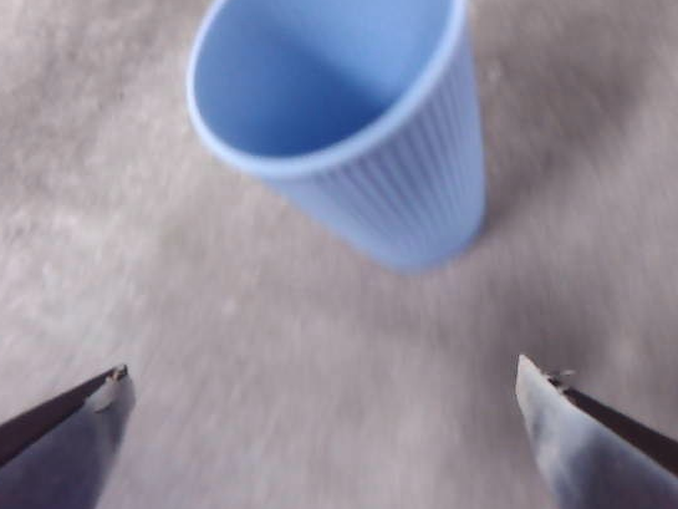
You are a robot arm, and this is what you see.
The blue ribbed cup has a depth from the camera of 20.7cm.
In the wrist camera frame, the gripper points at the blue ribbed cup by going up.
